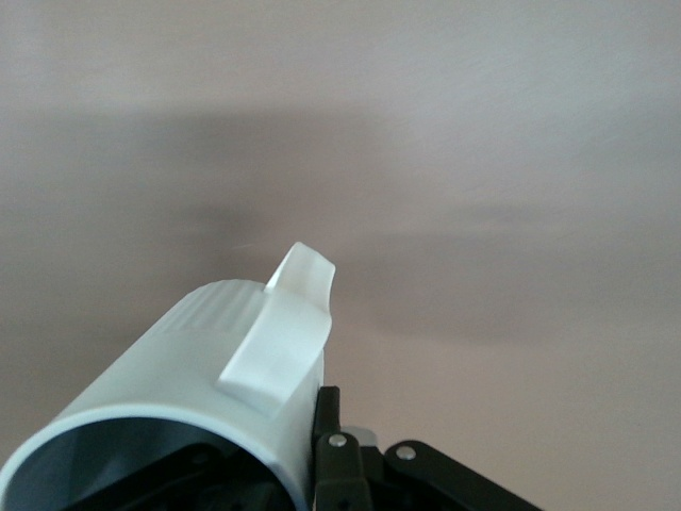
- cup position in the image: (x=213, y=384)
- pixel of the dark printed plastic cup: Not in view
